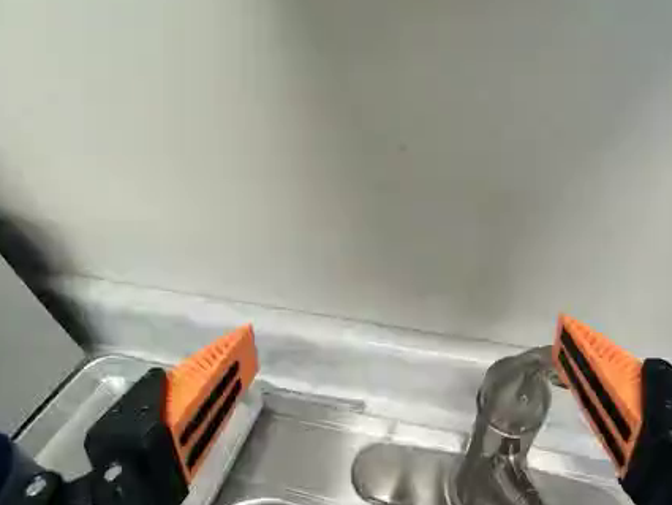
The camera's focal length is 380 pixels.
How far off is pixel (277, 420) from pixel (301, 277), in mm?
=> 172 mm
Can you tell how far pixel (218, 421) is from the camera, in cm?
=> 16.1 cm
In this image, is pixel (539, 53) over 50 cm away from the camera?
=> no
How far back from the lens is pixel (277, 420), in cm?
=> 44.7 cm
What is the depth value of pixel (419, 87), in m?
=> 0.242 m
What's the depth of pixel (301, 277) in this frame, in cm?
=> 40.1 cm
